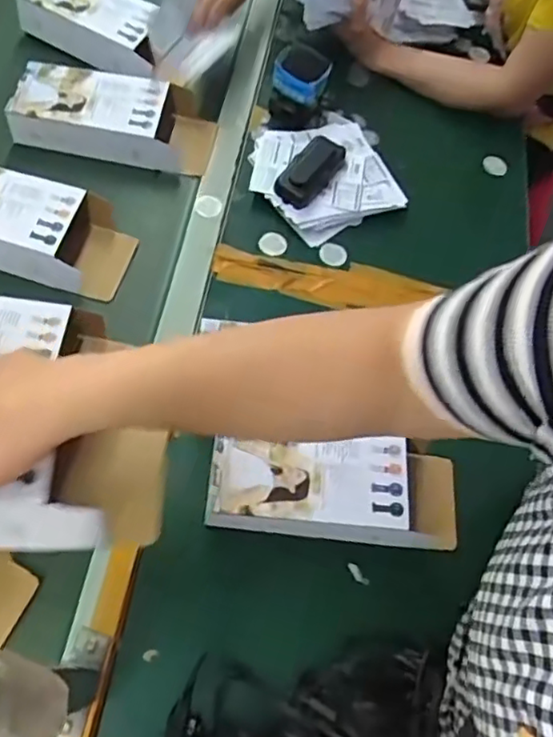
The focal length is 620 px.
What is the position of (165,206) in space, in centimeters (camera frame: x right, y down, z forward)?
(-15.6, -22.8, 85.0)

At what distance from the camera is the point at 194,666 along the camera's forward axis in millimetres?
571

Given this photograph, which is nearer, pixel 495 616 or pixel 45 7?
pixel 495 616

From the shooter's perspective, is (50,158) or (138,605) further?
(50,158)

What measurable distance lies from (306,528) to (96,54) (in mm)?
719

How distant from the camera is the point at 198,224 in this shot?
2.603 ft

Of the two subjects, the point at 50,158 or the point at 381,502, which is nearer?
the point at 381,502

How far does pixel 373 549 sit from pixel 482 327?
364 millimetres

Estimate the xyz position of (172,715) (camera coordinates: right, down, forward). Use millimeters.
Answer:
(-90, 297, 541)

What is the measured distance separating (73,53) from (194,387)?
2.444 ft

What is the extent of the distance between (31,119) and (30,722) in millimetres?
707

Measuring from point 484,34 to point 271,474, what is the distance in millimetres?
766

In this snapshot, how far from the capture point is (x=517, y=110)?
94.7 centimetres

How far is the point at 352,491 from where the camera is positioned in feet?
1.979

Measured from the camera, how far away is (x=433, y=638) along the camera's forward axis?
0.621 metres

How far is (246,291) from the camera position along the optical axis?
2.457 ft

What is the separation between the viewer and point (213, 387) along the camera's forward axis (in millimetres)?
363

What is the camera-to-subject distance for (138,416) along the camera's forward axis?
0.365 metres

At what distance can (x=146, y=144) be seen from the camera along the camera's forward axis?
2.531 ft

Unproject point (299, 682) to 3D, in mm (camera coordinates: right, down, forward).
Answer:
(20, 281, 573)

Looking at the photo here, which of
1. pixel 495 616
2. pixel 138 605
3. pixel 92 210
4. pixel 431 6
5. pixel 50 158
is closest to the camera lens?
pixel 495 616

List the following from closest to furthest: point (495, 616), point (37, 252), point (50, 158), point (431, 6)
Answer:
point (495, 616) < point (37, 252) < point (50, 158) < point (431, 6)
